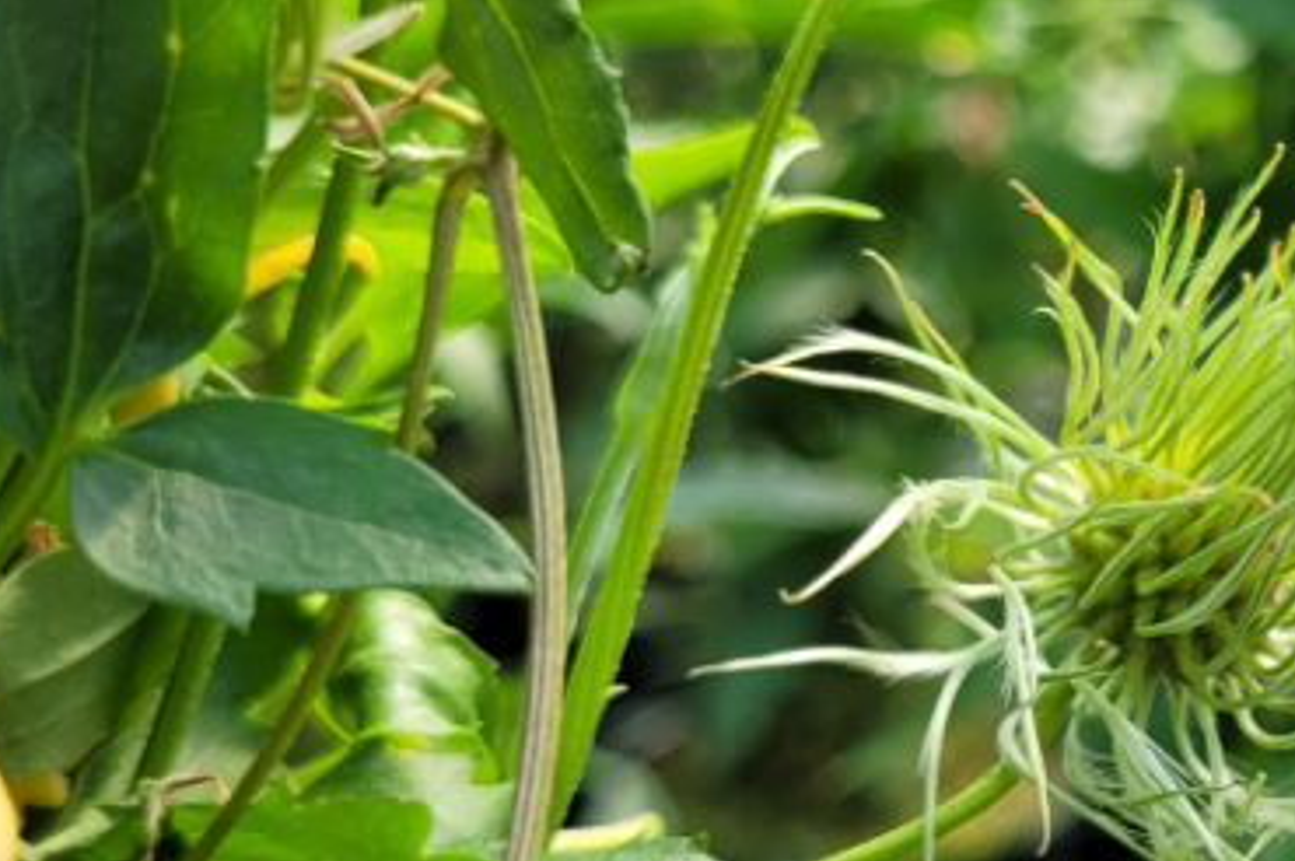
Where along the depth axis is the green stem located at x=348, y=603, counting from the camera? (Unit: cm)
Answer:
18.6
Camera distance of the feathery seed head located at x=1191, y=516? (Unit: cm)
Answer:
19.3
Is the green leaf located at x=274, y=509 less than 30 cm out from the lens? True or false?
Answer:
true
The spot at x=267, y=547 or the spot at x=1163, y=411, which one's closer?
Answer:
spot at x=267, y=547
